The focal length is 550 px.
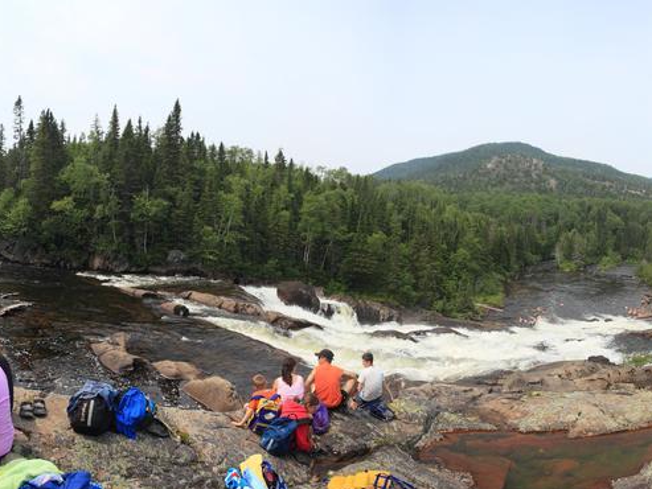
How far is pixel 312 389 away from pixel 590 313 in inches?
2339

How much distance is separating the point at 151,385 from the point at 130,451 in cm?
1101

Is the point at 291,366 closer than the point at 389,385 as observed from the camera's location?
Yes

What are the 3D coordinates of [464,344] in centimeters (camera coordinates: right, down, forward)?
(762, 569, 3297)

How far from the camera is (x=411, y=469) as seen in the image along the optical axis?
10.6m

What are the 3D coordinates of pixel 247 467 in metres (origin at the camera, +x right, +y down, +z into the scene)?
(-1.16, 3.22, 7.87)

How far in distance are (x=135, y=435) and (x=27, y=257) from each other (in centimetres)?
5640

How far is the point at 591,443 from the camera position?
13.7 m

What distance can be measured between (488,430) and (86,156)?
2790 inches

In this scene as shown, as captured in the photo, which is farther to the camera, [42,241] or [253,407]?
[42,241]

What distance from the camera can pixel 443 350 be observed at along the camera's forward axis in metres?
30.4

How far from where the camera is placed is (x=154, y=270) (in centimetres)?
5634

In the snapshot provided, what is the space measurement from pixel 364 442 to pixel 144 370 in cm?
1110

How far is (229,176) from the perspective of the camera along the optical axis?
76777 mm

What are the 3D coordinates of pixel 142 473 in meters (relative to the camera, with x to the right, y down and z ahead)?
(-2.53, 3.14, 7.25)

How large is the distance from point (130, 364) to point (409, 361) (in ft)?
42.2

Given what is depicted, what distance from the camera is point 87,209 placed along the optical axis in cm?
5825

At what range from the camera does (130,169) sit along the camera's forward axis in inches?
2411

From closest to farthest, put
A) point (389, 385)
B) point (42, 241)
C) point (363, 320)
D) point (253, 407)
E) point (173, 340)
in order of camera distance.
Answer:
point (253, 407)
point (389, 385)
point (173, 340)
point (363, 320)
point (42, 241)

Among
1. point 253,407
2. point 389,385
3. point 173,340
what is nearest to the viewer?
point 253,407

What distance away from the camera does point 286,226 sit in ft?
208

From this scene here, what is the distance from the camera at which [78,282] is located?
42819mm
